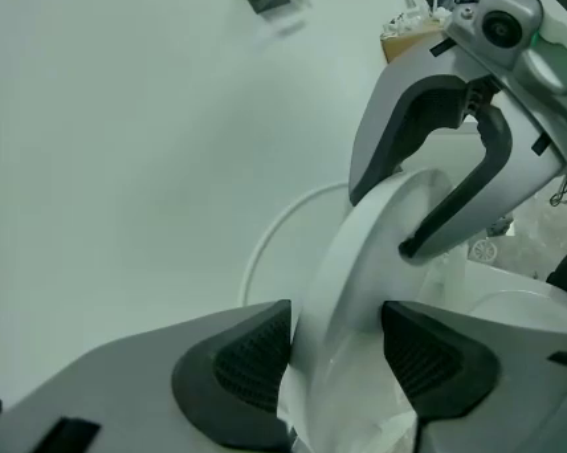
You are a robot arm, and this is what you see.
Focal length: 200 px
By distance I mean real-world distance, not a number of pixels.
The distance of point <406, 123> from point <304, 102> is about 51.3 cm.
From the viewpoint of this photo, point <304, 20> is 43.8 cm away.
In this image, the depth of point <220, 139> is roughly 39.3 cm.
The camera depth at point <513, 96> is 4.0 cm.
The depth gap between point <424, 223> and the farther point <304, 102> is 42.4 cm.
